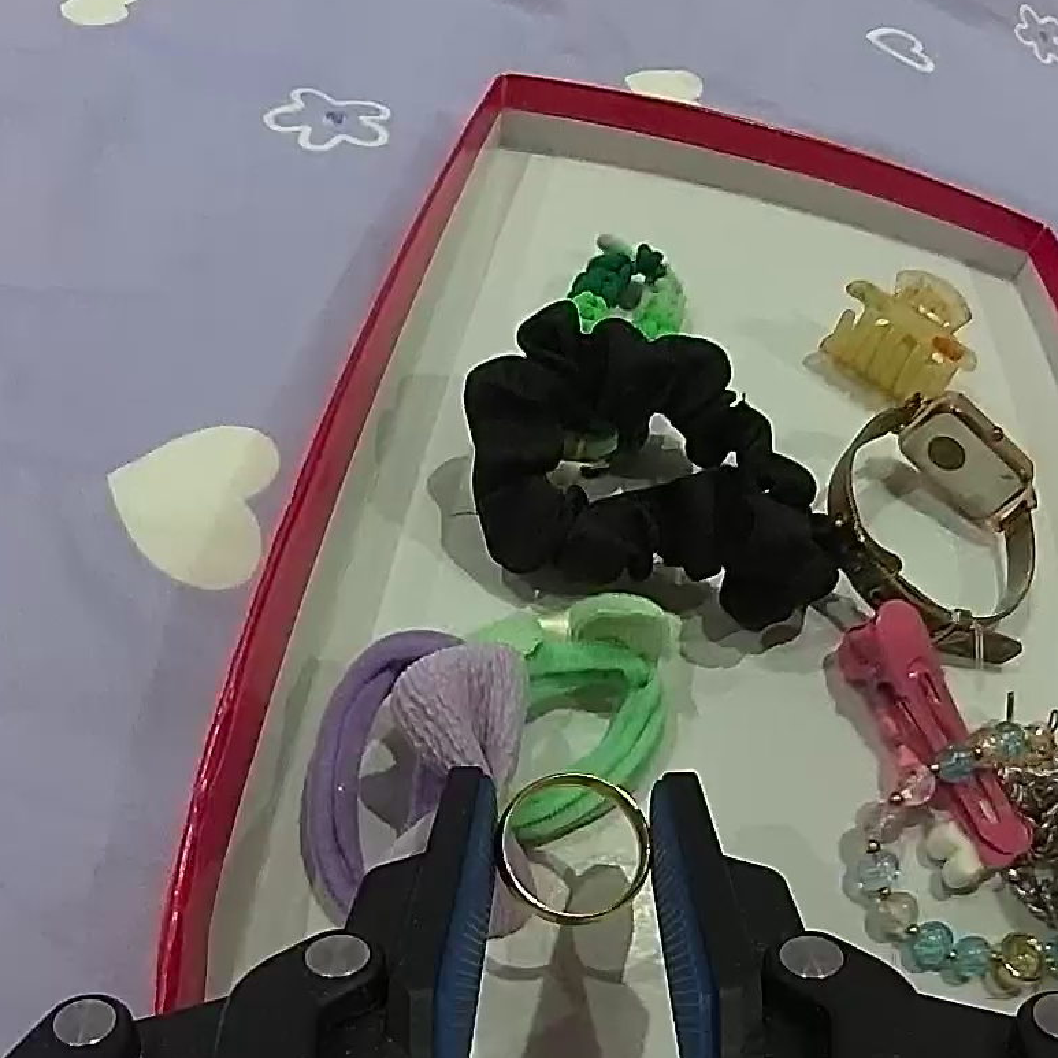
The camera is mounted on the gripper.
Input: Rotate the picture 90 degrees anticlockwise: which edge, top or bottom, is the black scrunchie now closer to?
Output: top
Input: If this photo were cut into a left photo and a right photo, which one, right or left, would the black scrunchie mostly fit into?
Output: right
